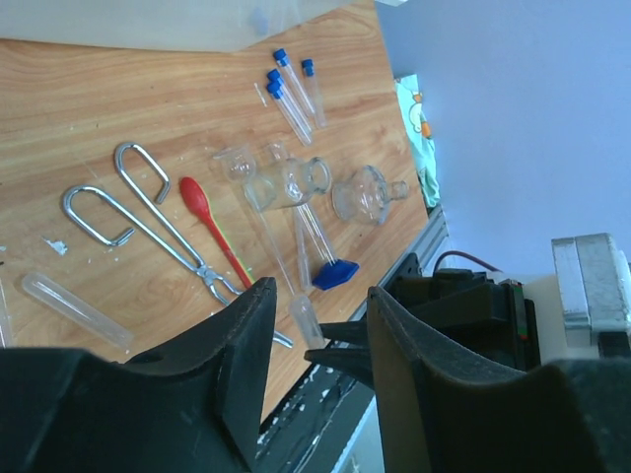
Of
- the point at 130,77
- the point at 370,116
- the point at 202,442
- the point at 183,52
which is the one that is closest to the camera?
the point at 202,442

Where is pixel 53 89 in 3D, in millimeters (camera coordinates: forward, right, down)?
(250, -176, -99)

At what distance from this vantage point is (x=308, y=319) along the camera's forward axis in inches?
9.48

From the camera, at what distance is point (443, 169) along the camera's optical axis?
825 millimetres

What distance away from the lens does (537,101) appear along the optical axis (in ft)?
2.24

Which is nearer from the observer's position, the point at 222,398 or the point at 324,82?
the point at 222,398

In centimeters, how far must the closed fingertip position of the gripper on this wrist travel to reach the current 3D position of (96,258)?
19.1

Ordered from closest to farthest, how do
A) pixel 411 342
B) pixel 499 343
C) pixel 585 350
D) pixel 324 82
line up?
pixel 411 342, pixel 585 350, pixel 499 343, pixel 324 82

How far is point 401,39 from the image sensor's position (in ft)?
2.46

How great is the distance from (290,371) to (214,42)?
32.4 centimetres

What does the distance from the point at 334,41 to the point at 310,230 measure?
0.943 ft

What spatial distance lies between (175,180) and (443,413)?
0.31 metres

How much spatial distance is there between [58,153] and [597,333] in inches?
12.29

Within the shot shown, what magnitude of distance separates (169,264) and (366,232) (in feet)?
1.07

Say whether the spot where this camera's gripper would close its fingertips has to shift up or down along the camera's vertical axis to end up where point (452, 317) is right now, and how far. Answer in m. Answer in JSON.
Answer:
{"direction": "down", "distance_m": 0.026}

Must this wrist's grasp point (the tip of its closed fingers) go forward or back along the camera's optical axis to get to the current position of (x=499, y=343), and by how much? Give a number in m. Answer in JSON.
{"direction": "forward", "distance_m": 0.053}

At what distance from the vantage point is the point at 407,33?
0.74 meters

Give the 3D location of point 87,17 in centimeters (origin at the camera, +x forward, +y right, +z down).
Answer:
(21.9, -13.5, -12.8)

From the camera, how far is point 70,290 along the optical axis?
0.25m

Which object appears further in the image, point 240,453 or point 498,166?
point 498,166

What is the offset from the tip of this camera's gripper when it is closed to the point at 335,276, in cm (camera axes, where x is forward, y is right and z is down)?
(28.0, 1.6, 2.2)

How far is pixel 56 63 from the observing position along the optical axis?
0.828ft

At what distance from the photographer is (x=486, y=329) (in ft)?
0.69

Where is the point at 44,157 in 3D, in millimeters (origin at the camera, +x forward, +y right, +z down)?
(242, -176, -53)

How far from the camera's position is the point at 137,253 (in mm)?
286

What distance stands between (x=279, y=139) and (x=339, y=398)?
31.8cm

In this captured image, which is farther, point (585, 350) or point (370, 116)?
point (370, 116)
